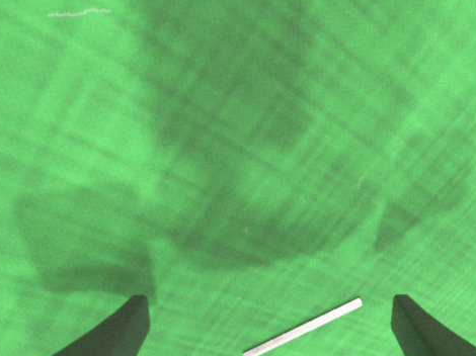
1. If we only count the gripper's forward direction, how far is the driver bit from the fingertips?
Along the tool axis, the driver bit sits beyond the tool tip by 2.5 centimetres.
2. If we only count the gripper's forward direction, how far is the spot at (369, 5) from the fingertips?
Along the tool axis, the spot at (369, 5) sits beyond the tool tip by 0.6 centimetres.
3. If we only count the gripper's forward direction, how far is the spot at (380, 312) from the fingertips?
Along the tool axis, the spot at (380, 312) sits beyond the tool tip by 3.9 centimetres.
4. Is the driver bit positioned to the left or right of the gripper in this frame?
To center on the driver bit, the arm must translate right.
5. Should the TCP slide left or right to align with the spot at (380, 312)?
Aligning the TCP with the spot at (380, 312) requires a shift to the right.
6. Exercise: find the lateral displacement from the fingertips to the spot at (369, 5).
To be in line with the spot at (369, 5), the fingertips should slide 2.7 centimetres right.
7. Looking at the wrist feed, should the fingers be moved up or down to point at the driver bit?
To be aimed dead at the driver bit, I should move in my camera view down.
